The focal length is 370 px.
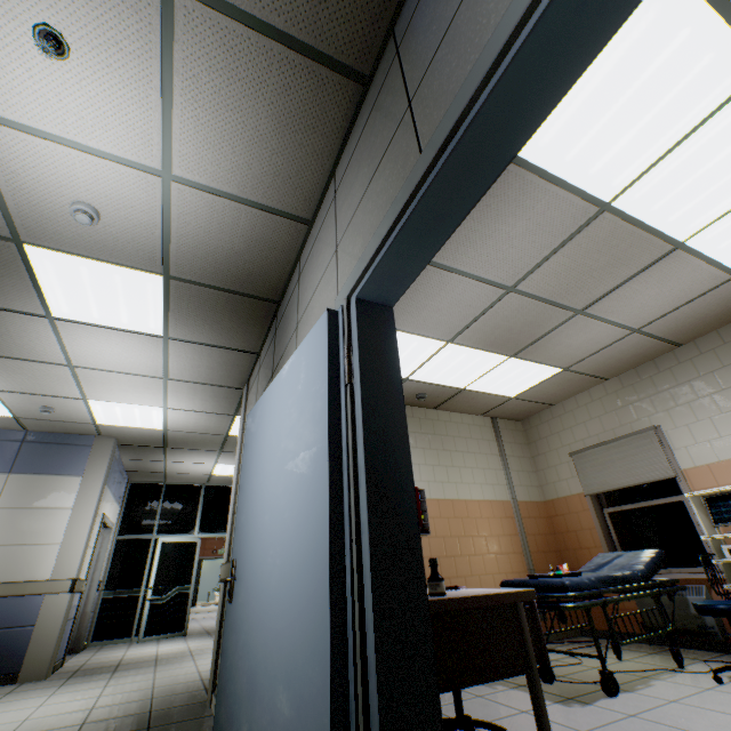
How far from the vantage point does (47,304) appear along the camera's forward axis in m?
3.40

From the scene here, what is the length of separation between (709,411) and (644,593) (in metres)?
2.37

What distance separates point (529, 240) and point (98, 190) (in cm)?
321

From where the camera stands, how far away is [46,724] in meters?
3.12

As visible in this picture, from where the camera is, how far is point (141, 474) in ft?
28.2

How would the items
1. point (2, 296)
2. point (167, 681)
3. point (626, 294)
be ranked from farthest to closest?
point (167, 681), point (626, 294), point (2, 296)

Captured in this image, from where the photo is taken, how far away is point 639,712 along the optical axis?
2580mm

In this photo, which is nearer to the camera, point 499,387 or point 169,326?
point 169,326

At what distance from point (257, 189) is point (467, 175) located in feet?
5.90

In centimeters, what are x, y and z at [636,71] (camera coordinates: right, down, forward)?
(150, -163, 203)

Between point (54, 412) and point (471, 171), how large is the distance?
21.8ft

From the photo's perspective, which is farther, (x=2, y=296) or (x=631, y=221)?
(x=2, y=296)

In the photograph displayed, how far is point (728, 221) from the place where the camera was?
2990 millimetres

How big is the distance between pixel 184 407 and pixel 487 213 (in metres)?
4.89

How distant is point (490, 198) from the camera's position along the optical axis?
2.67 metres

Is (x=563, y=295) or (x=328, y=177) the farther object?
(x=563, y=295)

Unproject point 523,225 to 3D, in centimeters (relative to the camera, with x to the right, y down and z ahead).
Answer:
(126, -111, 291)

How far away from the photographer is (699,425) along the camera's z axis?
14.6ft

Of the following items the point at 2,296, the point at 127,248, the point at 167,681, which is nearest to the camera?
the point at 127,248

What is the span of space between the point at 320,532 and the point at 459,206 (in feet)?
4.12

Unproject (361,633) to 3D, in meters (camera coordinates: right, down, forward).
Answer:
(-0.01, 0.80, 1.09)

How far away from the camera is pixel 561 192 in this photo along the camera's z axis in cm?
267

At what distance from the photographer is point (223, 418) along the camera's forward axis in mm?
5969
